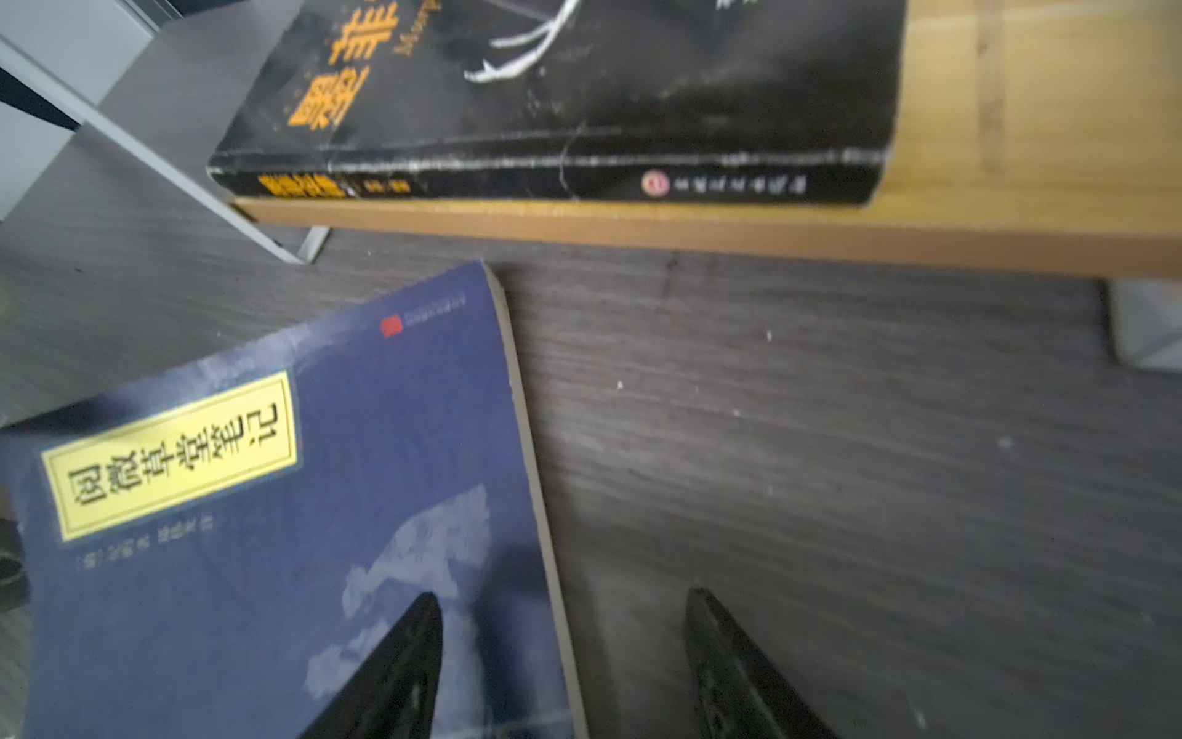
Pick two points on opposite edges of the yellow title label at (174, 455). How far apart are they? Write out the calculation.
True size ≈ 3.2 cm
Endpoints: (160, 414), (189, 500)
Apparent size = √((189 − 160)² + (500 − 414)²) = 91 px
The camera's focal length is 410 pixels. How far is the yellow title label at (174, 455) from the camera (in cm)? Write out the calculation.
Depth = focal length × true size / apparent size = 410 × 3.2 / 91 = 14.4 cm
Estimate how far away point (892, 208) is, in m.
0.08
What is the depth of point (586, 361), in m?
0.13
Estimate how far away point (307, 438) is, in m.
0.14
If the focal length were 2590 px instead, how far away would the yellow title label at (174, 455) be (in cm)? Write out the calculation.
Depth = focal length × true size / apparent size = 2590 × 3.2 / 91 = 91.1 cm
